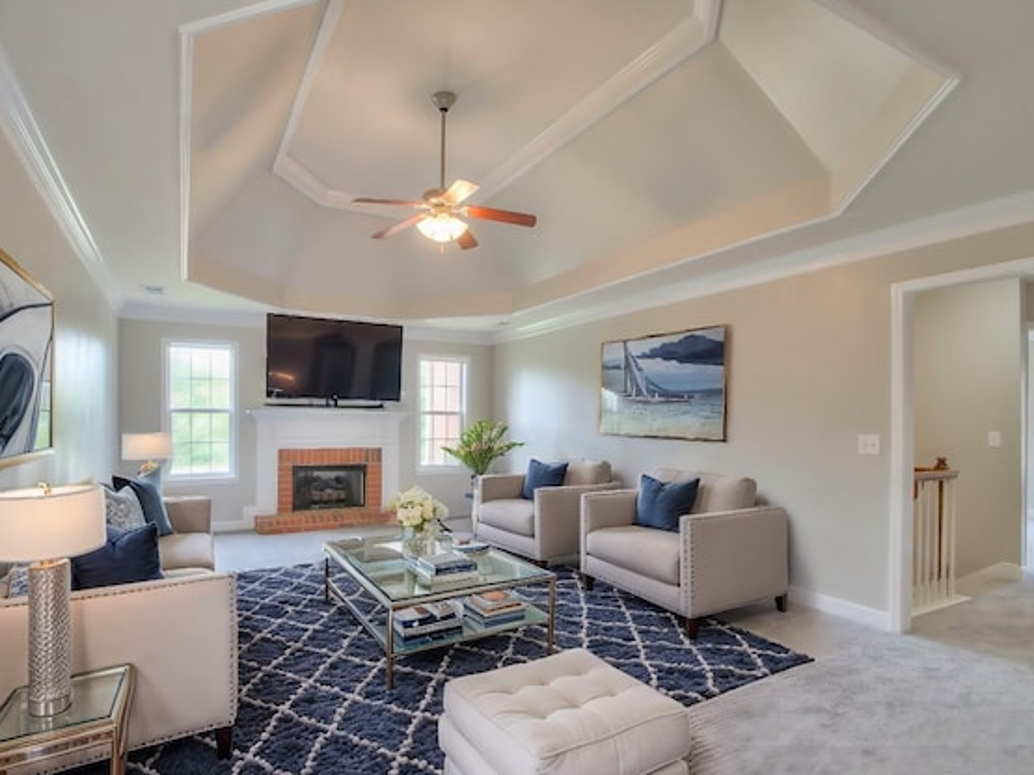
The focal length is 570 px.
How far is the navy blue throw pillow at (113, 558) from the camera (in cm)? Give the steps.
Opposite edges: (71, 561), (159, 552)
Physical size ≈ 35.0 cm
Size in the image = √((159 - 71)² + (561 - 552)²) = 88 px
Depth = focal length · physical size / size in the image = 570 · 35.0 / 88 = 226.7 cm
